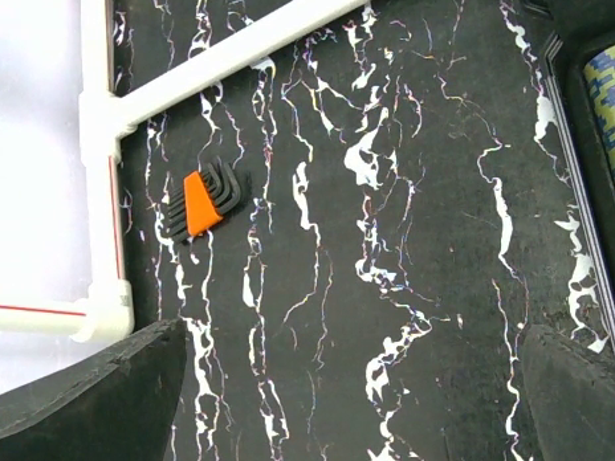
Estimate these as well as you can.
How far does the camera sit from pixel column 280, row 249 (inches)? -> 16.9 inches.
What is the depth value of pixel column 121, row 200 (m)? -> 0.541 meters.
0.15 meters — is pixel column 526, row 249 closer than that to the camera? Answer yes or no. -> No.
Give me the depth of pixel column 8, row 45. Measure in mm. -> 544 millimeters.
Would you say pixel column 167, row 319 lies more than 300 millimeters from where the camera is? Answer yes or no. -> Yes.
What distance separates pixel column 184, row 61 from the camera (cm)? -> 53.5 centimeters.
